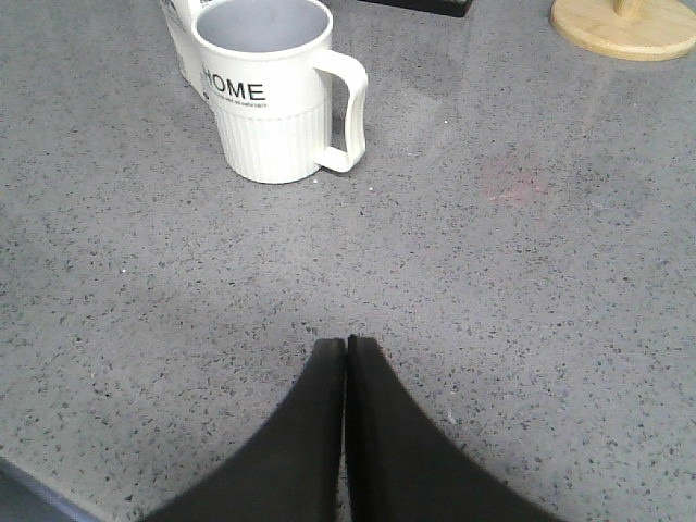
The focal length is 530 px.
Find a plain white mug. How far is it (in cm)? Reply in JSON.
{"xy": [269, 60], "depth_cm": 29.2}
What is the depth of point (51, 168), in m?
0.375
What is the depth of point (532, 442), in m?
0.253
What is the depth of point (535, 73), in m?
0.456
